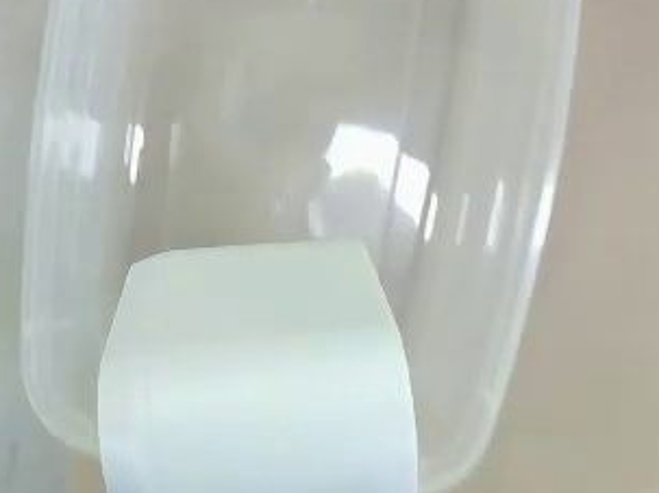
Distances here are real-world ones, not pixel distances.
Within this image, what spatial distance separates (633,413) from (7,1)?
3.816 ft

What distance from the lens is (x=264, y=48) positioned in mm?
404

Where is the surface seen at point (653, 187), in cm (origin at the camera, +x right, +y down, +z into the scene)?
(19.1, -3.8, 43.8)

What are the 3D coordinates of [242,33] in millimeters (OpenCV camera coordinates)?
(-43, -112, 402)

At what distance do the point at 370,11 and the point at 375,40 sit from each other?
0.015m

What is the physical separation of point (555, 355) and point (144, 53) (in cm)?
28.5

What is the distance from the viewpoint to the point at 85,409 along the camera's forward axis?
1.063 ft

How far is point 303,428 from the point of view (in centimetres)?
11.0

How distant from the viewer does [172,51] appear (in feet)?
1.309

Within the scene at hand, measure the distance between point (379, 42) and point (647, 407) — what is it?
27.1cm

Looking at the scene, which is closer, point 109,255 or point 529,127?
point 529,127

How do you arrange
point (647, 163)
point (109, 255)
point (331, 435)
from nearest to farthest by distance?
point (331, 435) → point (109, 255) → point (647, 163)

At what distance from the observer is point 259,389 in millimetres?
110

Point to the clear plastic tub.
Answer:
[294, 96]

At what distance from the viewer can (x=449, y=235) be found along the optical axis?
429 millimetres

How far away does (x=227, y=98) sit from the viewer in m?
0.406

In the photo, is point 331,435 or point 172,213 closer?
point 331,435

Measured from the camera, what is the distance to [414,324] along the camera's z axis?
0.434 metres
